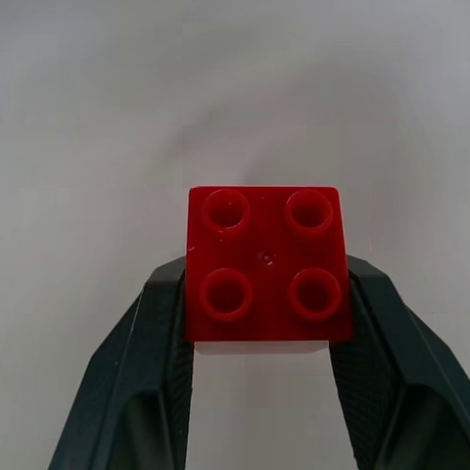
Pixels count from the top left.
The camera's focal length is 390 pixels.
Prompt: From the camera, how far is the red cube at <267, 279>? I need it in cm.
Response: Approx. 7.5 cm

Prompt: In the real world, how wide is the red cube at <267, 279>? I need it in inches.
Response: Approx. 1.2 in

